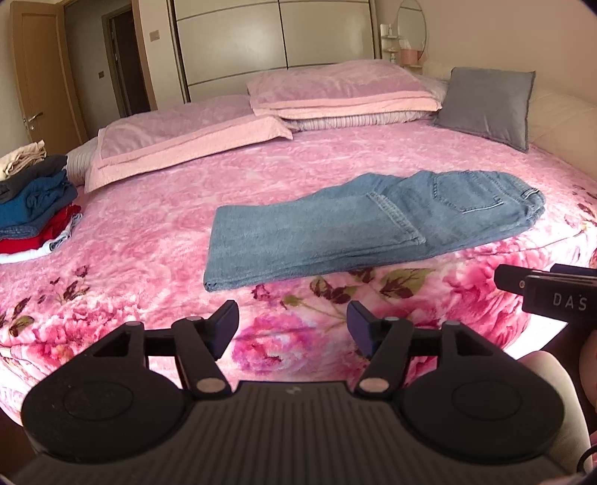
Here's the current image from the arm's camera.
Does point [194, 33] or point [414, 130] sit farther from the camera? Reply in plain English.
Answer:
Point [194, 33] is further away.
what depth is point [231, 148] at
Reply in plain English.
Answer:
That's 921 mm.
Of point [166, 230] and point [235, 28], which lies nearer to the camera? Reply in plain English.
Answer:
Point [166, 230] is nearer.
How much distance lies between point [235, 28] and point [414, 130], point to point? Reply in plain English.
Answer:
Approximately 1813 mm.
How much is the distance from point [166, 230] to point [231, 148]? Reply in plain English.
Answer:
It's about 505 mm.
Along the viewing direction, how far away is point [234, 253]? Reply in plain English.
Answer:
395 mm from the camera.
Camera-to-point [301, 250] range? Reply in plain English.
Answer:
The camera is 384 mm from point [301, 250].
